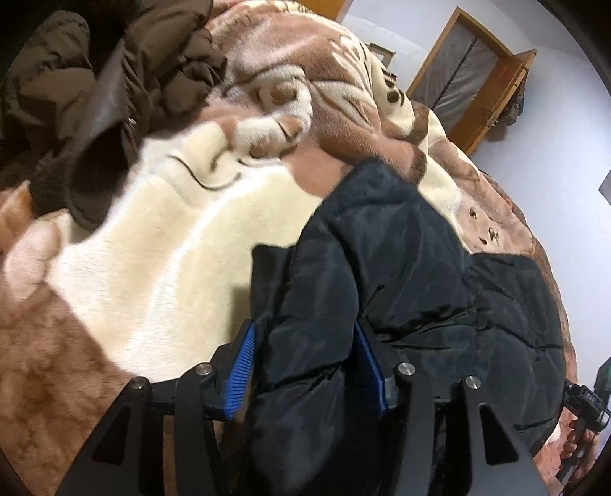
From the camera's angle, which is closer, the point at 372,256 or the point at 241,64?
the point at 372,256

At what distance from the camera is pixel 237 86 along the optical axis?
31.4cm

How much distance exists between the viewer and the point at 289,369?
9.5 centimetres

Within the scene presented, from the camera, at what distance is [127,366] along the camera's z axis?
124mm

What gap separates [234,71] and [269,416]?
468 mm

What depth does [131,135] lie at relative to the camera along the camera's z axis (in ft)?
0.533

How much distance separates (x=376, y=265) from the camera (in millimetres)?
134

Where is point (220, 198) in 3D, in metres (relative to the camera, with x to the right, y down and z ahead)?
(-0.084, -0.066, 0.224)

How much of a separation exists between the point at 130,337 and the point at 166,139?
261mm

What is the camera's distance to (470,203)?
46.0 cm

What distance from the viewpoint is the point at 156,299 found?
15.2 cm

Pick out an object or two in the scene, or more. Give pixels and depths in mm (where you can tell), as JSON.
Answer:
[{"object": "black coat", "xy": [382, 267], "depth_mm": 136}, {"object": "brown coat", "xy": [107, 76]}]

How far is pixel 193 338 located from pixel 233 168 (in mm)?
203

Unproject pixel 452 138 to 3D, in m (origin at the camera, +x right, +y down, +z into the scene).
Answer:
(1.800, -1.486, 2.107)

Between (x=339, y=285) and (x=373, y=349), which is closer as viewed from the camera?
(x=373, y=349)

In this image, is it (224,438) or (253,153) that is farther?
(253,153)

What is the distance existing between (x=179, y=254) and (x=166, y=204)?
5.2cm

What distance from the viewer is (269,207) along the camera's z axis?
0.243 metres
